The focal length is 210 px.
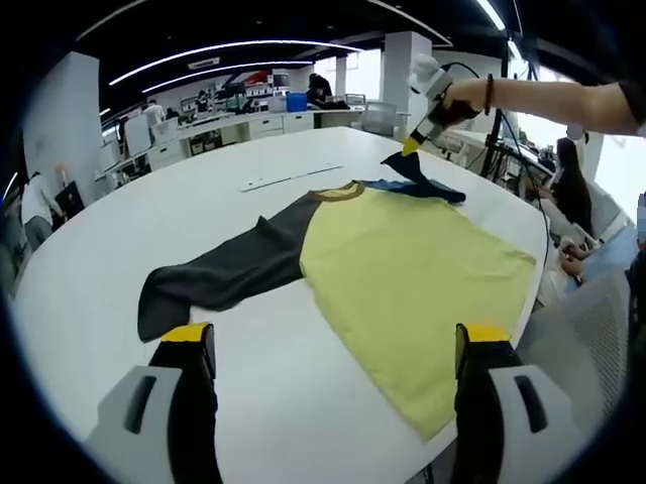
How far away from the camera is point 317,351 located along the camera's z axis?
189 millimetres

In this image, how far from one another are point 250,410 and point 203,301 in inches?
5.68

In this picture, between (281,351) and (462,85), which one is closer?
(281,351)

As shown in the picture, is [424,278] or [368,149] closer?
[424,278]

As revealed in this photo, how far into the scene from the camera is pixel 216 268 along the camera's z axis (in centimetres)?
26.5

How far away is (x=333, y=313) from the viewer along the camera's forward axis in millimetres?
223

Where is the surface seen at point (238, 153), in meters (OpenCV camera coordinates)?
(-0.372, -0.330, 0.741)

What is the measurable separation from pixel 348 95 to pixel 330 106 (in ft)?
6.900

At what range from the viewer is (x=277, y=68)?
487.7 centimetres

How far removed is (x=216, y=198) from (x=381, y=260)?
0.393 meters

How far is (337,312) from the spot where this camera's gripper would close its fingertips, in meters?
0.106

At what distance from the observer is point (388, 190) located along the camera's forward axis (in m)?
0.456

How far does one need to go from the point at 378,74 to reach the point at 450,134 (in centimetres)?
382.0

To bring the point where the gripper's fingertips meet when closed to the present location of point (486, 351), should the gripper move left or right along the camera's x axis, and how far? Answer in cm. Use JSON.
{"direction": "right", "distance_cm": 6.7}

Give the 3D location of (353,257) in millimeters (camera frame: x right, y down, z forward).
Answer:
(29, 28, 292)

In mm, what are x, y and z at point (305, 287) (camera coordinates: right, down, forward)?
(-33, 61, 253)

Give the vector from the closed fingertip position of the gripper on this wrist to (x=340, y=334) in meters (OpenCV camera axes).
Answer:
(0.011, 0.050, 0.080)

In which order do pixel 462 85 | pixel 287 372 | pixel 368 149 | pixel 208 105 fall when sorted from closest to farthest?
1. pixel 287 372
2. pixel 462 85
3. pixel 368 149
4. pixel 208 105

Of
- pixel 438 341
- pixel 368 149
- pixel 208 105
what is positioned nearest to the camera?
pixel 438 341

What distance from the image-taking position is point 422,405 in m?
0.138

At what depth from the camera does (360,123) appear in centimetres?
267.6

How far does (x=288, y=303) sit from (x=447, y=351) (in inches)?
7.42

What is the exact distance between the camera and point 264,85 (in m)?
4.736

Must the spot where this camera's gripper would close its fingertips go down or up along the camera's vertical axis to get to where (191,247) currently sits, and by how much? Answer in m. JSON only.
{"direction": "up", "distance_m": 0.033}

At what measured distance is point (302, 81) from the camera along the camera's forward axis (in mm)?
5340

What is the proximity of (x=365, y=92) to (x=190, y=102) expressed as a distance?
4.865 m

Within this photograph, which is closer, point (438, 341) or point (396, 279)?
point (438, 341)
